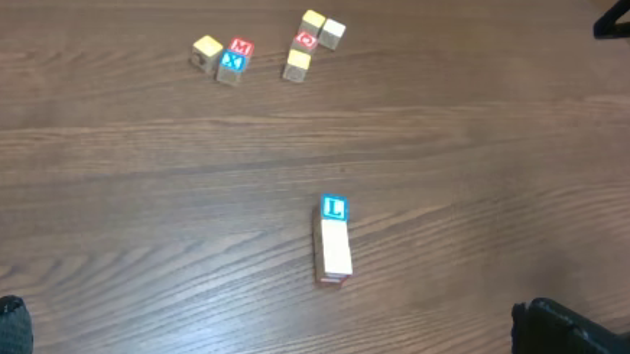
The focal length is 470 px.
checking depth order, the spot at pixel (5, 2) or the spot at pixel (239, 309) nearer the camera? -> spot at pixel (239, 309)
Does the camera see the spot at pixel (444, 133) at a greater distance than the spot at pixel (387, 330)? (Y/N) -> Y
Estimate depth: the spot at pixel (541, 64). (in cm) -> 88.9
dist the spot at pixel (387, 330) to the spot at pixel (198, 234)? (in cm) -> 22.5
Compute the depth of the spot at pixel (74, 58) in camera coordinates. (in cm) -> 55.7
